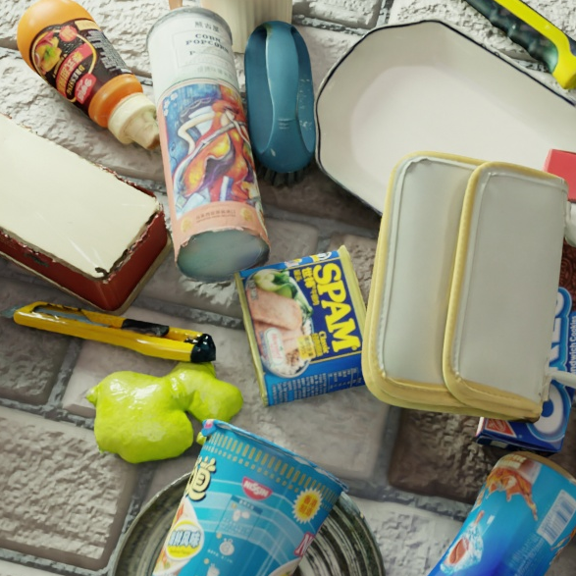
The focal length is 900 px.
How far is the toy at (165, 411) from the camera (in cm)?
62.6
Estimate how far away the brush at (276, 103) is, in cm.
71.7
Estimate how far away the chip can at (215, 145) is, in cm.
68.3
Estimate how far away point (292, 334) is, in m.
0.614
